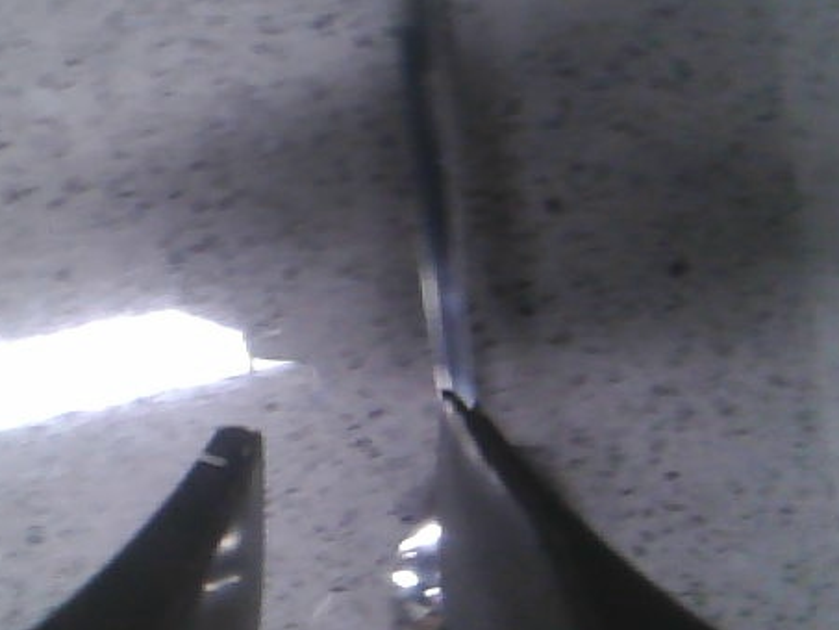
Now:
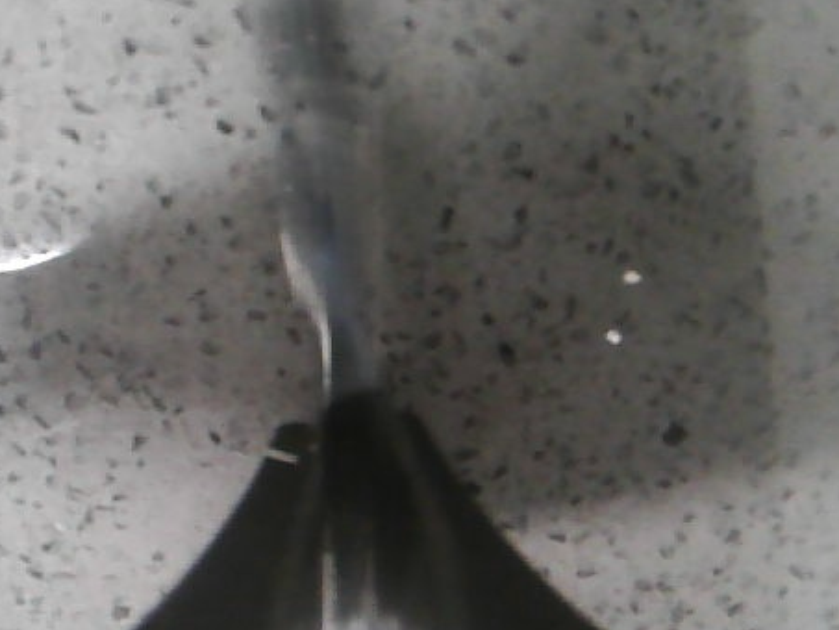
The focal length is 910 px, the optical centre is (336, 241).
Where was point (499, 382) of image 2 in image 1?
[547, 228]
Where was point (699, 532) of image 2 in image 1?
[697, 347]
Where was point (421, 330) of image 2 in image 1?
[491, 189]
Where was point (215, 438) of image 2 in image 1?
[344, 270]
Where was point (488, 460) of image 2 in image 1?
[538, 289]
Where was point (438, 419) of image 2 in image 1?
[505, 255]
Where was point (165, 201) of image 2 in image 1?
[318, 92]
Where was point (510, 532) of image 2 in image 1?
[554, 346]
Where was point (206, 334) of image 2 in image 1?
[344, 191]
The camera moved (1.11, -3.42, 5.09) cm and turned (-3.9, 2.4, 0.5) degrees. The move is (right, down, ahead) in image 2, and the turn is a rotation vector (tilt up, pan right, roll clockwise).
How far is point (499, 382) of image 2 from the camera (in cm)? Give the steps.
In image 1: (547, 228)
Lens distortion: small
Without the rotation = (547, 228) rotated by (3.9, -2.4, -0.5) degrees = (507, 165)
Parallax in y = 165 − 382 = -217 px
Pixels from centre = 165 − 241 = -76 px
Depth = (focal length × move down − pixels from centre × move ahead) / parallax = (910 × (-3.42) − (-76) × 5.09) / (-217) = (-3112.2 − (-386.84)) / (-217) = -2725.36 / (-217) = 12.6 cm
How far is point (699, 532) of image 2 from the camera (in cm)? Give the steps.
In image 1: (697, 347)
Lens distortion: small
Without the rotation = (697, 347) rotated by (3.9, -2.4, -0.5) degrees = (652, 281)
Parallax in y = 281 − 532 = -251 px
Pixels from centre = 281 − 241 = 40 px
Depth = (focal length × move down − pixels from centre × move ahead) / parallax = (910 × (-3.42) − 40 × 5.09) / (-251) = (-3112.2 − 203.6) / (-251) = -3315.8 / (-251) = 13.2 cm
